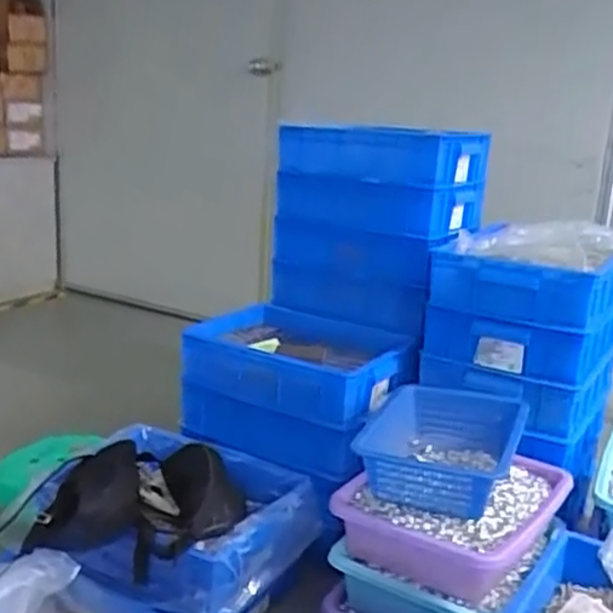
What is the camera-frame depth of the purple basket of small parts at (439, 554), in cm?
121.3
